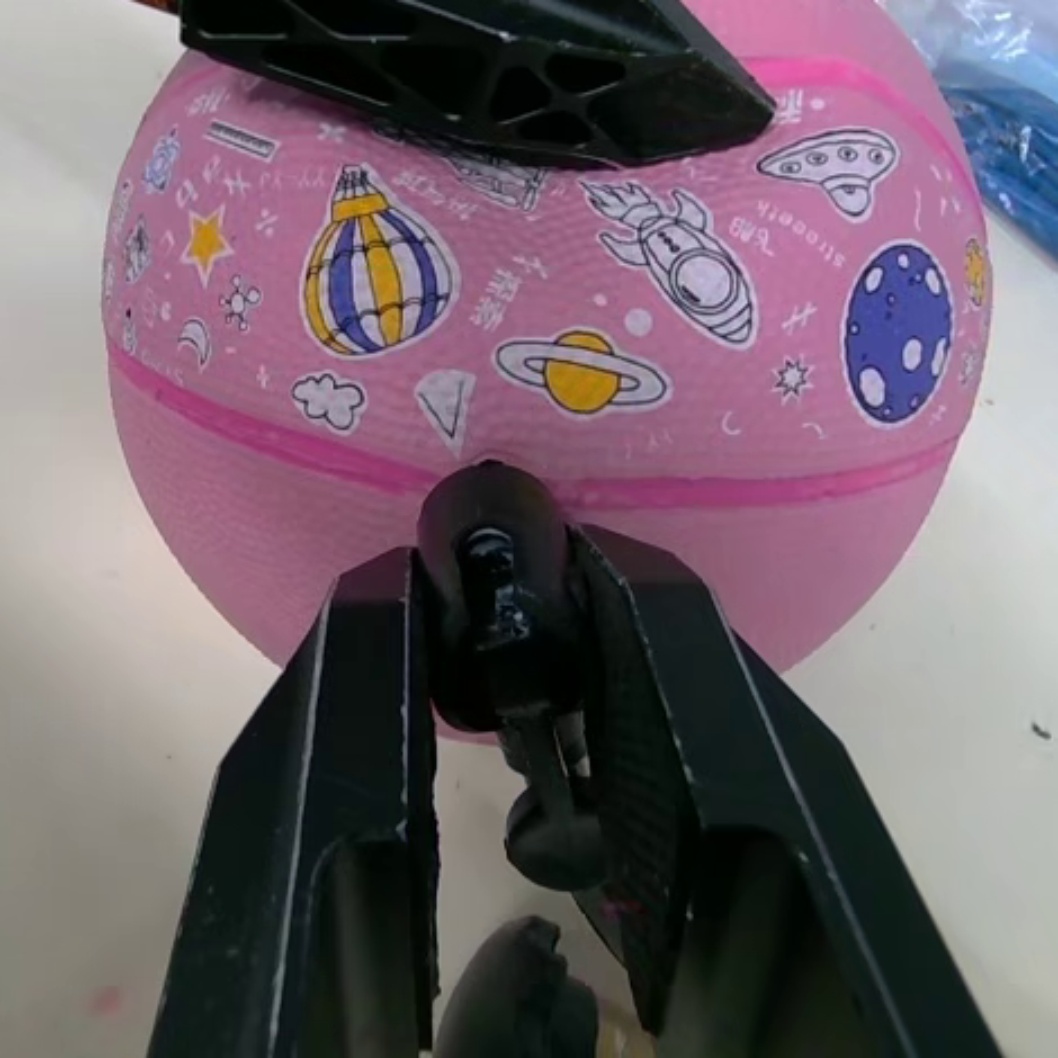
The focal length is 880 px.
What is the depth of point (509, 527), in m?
0.089
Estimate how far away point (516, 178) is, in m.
0.110
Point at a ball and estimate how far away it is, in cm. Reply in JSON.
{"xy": [728, 347], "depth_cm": 10.6}
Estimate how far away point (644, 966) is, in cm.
6.8
